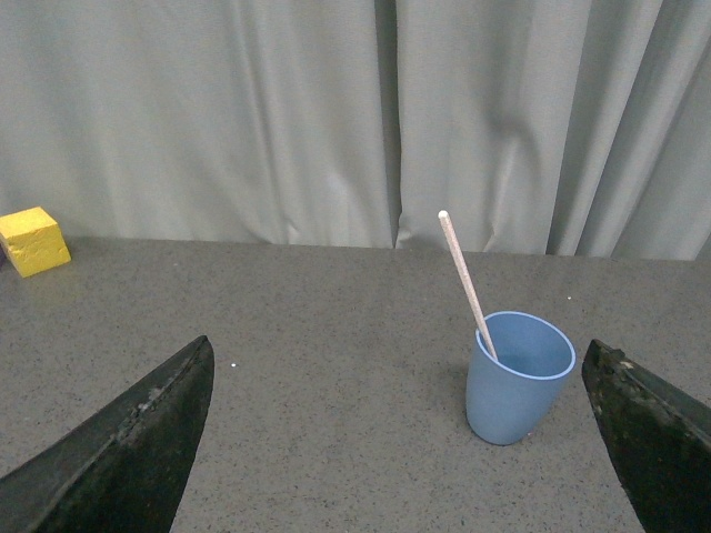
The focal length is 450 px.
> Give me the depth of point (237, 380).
44.5cm.
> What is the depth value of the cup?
32.4cm.
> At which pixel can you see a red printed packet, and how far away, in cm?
Red printed packet not visible.
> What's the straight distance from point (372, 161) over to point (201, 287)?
28.0cm.
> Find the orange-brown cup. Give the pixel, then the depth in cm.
No orange-brown cup in view.
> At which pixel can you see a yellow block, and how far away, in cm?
(33, 240), 56.1cm
